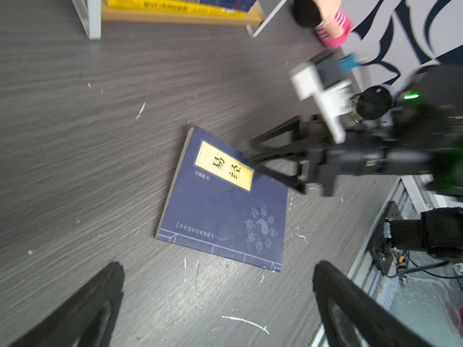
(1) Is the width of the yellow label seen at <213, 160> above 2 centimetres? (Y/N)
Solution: Y
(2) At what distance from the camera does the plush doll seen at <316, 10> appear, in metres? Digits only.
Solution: 0.46
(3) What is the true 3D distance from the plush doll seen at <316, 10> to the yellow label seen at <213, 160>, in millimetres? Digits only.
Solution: 442
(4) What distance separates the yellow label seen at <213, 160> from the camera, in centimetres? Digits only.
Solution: 27
